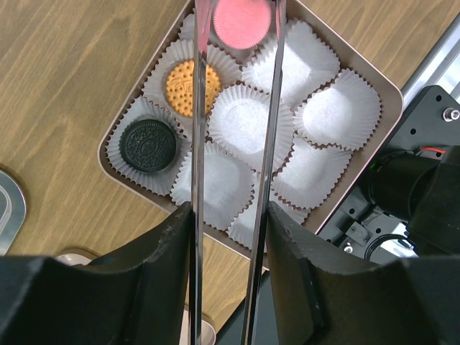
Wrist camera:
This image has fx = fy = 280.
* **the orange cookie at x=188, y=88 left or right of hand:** left
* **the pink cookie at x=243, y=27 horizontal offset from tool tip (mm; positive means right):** 10
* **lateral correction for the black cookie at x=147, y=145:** left
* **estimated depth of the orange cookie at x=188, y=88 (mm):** 241
